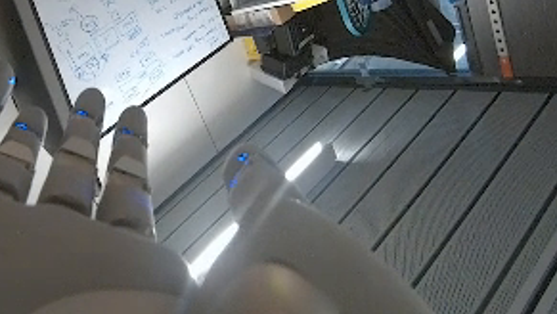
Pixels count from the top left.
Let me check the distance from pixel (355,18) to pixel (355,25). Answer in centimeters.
4.1 centimeters

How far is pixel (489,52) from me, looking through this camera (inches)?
99.8 inches

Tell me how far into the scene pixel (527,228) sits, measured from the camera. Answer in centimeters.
191.7 centimeters

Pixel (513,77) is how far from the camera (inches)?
100.2 inches

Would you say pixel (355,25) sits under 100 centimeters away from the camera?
No

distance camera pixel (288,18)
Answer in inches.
101.9 inches

